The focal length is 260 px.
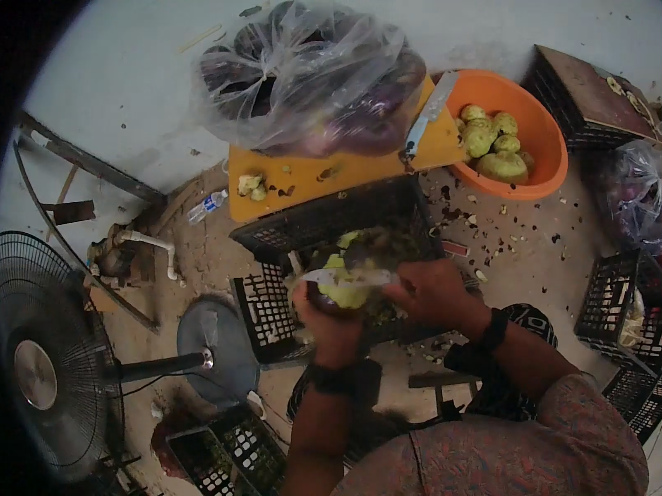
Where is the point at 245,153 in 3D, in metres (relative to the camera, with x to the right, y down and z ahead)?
(-0.242, -0.257, 0.636)

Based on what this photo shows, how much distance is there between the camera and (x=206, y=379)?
77.7 cm

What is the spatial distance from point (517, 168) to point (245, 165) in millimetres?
767

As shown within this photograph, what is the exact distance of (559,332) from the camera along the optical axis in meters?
0.573

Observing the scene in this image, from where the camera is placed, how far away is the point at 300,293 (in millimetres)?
304

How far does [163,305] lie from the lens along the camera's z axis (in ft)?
3.079

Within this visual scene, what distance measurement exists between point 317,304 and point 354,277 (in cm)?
5.5

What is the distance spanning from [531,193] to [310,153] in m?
0.577

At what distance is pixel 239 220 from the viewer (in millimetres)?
611

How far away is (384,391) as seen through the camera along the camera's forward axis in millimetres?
686

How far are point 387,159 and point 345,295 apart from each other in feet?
1.239

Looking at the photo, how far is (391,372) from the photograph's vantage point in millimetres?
705

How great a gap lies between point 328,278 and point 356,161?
1.187ft

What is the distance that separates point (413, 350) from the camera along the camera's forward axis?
70.8cm

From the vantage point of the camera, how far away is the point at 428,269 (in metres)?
0.283

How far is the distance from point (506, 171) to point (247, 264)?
90.4cm

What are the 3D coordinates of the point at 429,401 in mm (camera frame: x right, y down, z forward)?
(283, 470, 628)

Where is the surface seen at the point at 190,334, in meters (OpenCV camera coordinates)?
(-0.569, 0.322, 0.854)
